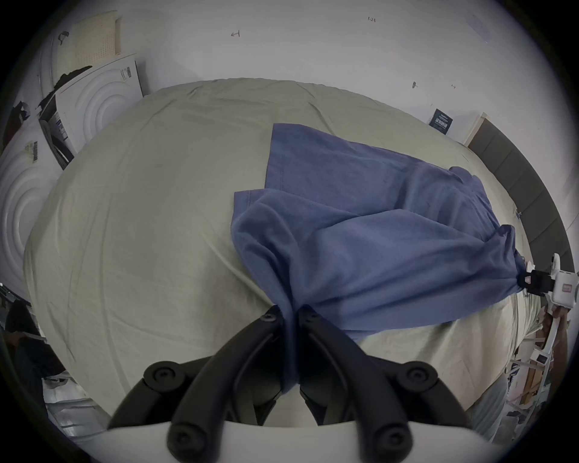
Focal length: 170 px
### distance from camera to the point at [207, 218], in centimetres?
Around 16.7 centimetres.

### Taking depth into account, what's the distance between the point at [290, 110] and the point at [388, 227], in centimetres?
Around 33.2 centimetres.

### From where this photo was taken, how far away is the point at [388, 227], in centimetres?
Depth: 17.1 centimetres.

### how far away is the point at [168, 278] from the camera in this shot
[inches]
Roughly 5.2 inches from the viewpoint.

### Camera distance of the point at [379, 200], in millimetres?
Around 202 millimetres.

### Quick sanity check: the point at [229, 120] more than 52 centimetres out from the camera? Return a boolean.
false

